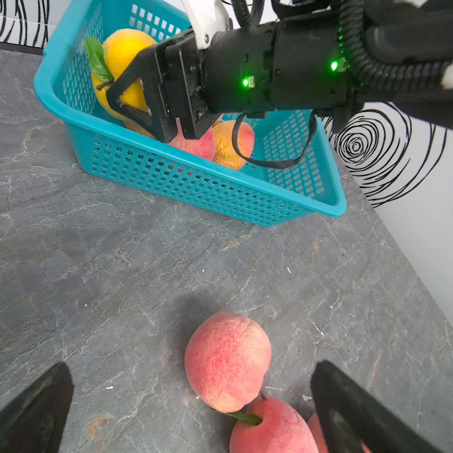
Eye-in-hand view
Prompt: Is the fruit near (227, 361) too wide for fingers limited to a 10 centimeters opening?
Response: nope

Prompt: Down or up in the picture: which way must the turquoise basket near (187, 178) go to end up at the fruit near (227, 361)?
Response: down

